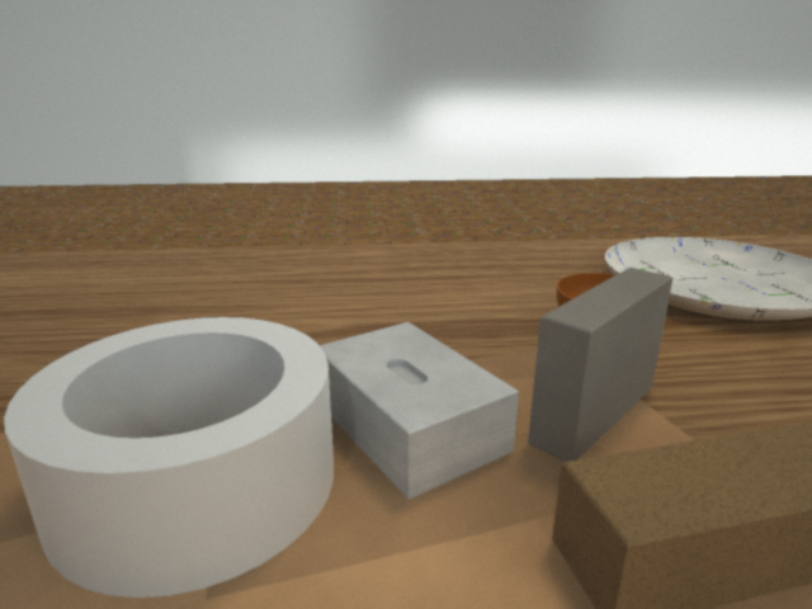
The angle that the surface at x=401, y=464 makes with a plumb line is 0 deg.
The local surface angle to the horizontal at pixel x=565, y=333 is 89 deg.
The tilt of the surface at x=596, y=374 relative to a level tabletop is 90 deg.
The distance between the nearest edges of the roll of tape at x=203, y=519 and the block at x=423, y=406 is 1 cm.
